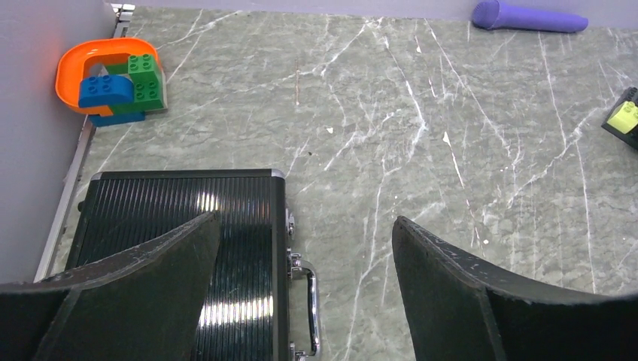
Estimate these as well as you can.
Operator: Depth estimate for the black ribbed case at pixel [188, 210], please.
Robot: I'd say 33.1 cm.
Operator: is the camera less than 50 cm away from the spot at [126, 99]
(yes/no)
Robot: Yes.
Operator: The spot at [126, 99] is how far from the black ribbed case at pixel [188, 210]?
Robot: I get 19.6 cm.
